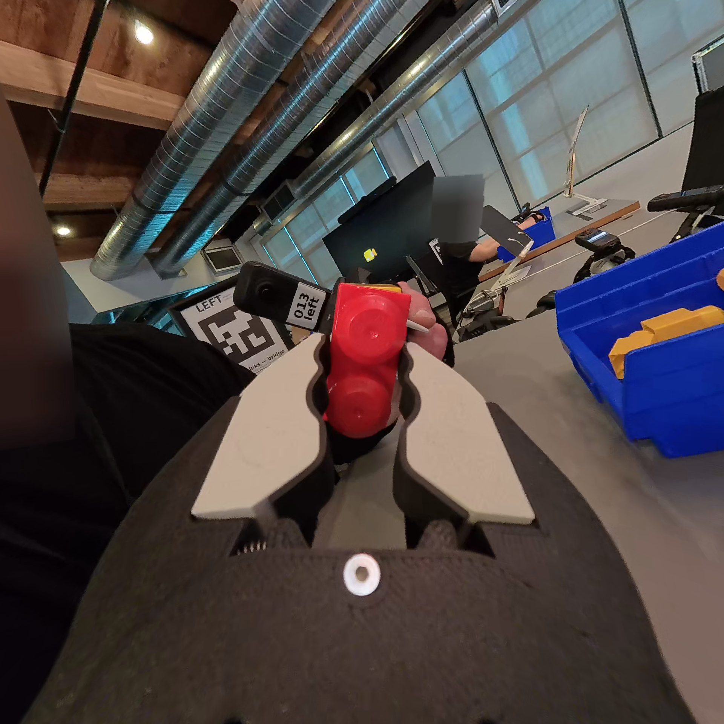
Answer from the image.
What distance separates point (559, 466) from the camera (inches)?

around 10.9 in

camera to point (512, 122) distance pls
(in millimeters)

around 4022 mm

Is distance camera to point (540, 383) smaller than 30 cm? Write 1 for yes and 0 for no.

0

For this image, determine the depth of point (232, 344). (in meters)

around 0.871 m

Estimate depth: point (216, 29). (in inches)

around 102.9 in

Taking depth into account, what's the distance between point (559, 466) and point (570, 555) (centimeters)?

around 26.8 cm

